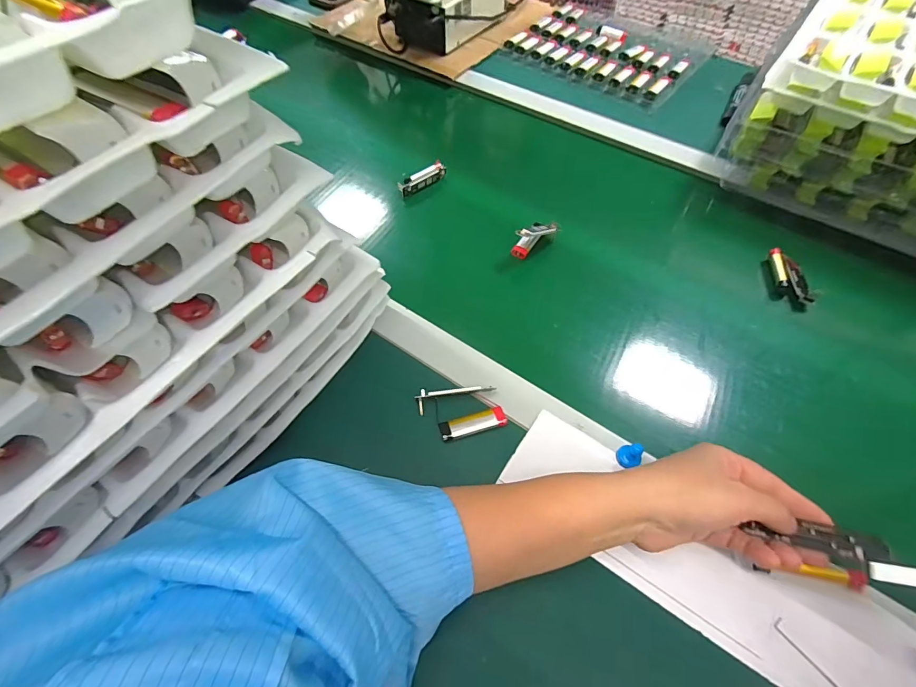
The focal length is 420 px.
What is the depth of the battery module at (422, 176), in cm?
53.1
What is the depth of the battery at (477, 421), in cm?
34.8
